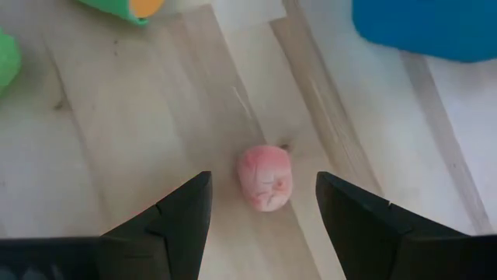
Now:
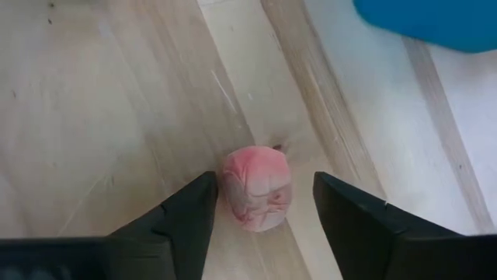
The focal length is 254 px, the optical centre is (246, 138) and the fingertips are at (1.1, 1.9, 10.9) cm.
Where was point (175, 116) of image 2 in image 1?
[203, 123]
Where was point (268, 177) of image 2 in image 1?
[273, 169]
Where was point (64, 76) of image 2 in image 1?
[124, 94]
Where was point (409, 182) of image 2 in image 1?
[404, 178]
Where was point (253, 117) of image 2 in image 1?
[265, 122]
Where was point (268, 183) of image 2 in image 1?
[273, 174]
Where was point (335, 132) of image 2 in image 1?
[335, 135]
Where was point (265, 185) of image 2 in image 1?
[270, 175]
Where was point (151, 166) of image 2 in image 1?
[184, 162]
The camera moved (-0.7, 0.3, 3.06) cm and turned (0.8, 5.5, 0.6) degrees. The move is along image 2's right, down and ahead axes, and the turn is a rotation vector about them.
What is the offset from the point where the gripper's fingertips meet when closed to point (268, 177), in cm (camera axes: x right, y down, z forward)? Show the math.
Same point in image 1: (273, 169)
Lens distortion: small
Corrected for the turn = (273, 169) rotated by (-0.8, -5.5, -0.6) degrees = (249, 172)
Parallax in x = 249 - 268 = -19 px
Pixels from centre = 249 - 246 = 3 px
Depth = (focal length * move right - pixels from centre * move ahead) / parallax = (254 * (-0.7) - 3 * 3.06) / (-19) = (-177.8 - 9.18) / (-19) = -186.98 / (-19) = 9.8 cm
Right of the camera = (x - centre x) * depth / focal length = (268 - 246) * 9.8 / 254 = 0.8 cm
Down from the camera = (y - centre y) * depth / focal length = (177 - 138) * 9.8 / 254 = 1.5 cm
Offset = (right, down, depth) - fingertips = (0.8, 1.5, 9.8) - (1.1, 1.9, 10.9) = (-0.3, -0.4, -1.1) cm
If I closed now, would that point be between the fingertips? yes
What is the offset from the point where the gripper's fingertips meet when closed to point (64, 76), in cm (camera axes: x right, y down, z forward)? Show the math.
Same point in image 1: (124, 94)
Lens distortion: small
Corrected for the turn = (124, 94) rotated by (-0.8, -5.5, -0.6) degrees = (92, 97)
Parallax in x = 92 - 64 = 28 px
Pixels from centre = 92 - 246 = -154 px
Depth = (focal length * move right - pixels from centre * move ahead) / parallax = (254 * (-0.7) - (-154) * 3.06) / 28 = (-177.8 - (-471.24)) / 28 = 293.44 / 28 = 10.5 cm
Right of the camera = (x - centre x) * depth / focal length = (64 - 246) * 10.5 / 254 = -7.5 cm
Down from the camera = (y - centre y) * depth / focal length = (76 - 138) * 10.5 / 254 = -2.6 cm
Offset = (right, down, depth) - fingertips = (-7.5, -2.6, 10.5) - (1.1, 1.9, 10.9) = (-8.6, -4.5, -0.4) cm
If I closed now, would that point be between the fingertips? no
